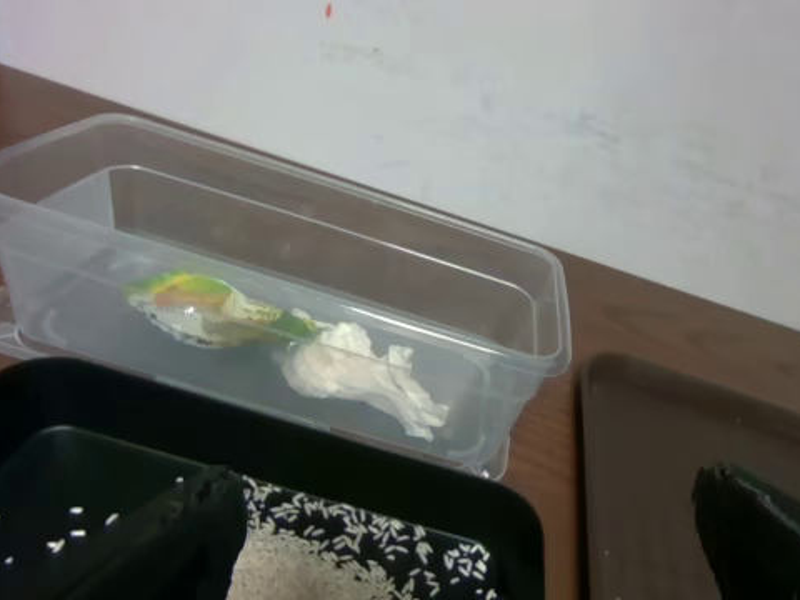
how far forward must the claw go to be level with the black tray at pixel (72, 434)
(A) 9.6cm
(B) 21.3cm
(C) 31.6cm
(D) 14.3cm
D
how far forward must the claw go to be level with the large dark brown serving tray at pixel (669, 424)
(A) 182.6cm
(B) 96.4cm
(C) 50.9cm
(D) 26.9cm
D
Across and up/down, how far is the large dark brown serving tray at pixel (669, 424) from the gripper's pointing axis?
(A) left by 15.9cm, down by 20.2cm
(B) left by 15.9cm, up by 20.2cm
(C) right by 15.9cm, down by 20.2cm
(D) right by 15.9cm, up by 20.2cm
C
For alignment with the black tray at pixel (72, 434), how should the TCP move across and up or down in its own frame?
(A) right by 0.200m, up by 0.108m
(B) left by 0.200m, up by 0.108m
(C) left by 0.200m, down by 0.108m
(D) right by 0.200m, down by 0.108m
C
